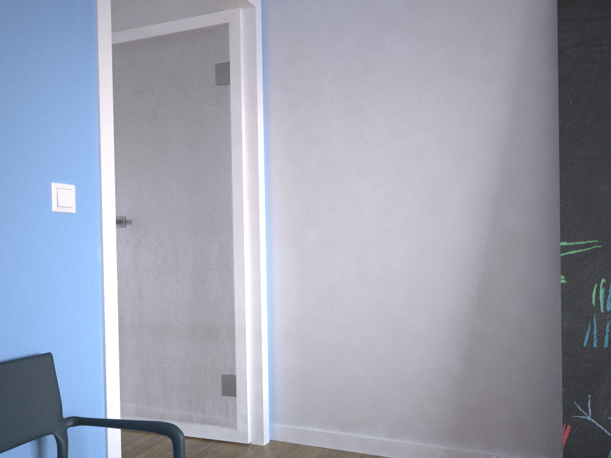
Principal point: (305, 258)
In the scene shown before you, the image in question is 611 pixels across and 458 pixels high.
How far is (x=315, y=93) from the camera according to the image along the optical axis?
2463mm

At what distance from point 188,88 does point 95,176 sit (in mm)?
1169

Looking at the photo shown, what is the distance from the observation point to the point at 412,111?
7.48 ft

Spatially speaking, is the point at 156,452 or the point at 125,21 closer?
the point at 156,452

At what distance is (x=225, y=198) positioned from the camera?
2543mm

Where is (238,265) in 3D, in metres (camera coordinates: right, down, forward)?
(-0.32, 0.03, 2.51)

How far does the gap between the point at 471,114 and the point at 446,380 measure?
112 centimetres

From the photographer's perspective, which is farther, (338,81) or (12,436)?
(338,81)

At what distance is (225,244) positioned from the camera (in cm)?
255

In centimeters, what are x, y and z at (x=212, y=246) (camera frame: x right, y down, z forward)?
(-45, -6, 257)

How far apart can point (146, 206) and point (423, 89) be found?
1.46 metres

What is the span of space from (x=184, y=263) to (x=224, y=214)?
331mm

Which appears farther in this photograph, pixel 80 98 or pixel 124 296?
pixel 124 296

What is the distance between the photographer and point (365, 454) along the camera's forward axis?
2381 millimetres

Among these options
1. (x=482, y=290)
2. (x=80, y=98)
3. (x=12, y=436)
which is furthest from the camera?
(x=482, y=290)

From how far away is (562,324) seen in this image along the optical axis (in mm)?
1907

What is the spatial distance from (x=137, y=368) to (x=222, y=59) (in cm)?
161

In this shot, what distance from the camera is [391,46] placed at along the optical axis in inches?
91.0

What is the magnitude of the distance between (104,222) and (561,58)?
1735 millimetres

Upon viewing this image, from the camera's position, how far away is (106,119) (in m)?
1.62

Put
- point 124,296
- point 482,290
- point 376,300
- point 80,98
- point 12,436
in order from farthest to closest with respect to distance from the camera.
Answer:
point 124,296
point 376,300
point 482,290
point 80,98
point 12,436

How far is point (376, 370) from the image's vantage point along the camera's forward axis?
2371 mm

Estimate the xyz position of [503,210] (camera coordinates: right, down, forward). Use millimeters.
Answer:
(802, -194, 2137)
